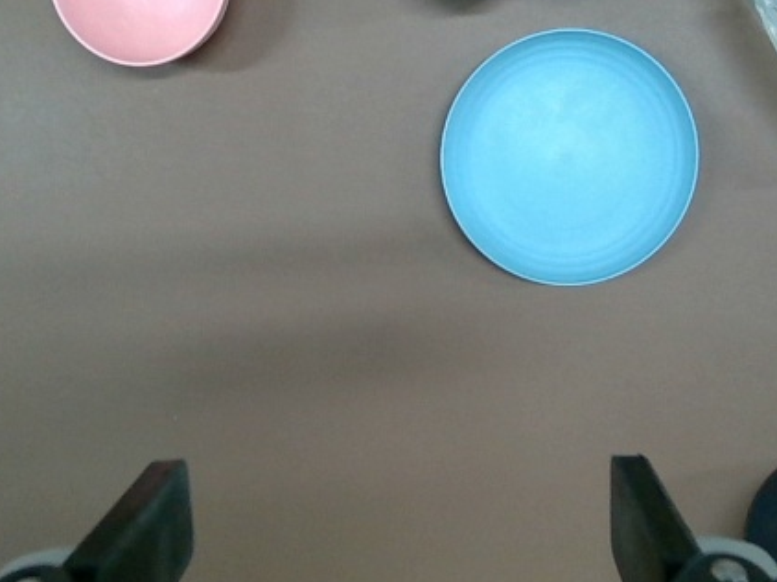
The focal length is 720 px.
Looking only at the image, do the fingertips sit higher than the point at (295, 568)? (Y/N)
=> Y.
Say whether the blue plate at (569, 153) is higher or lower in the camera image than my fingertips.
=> Higher.
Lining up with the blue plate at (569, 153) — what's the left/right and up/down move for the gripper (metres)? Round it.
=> right: 0.11, up: 0.05
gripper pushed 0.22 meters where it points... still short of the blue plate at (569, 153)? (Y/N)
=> Y.
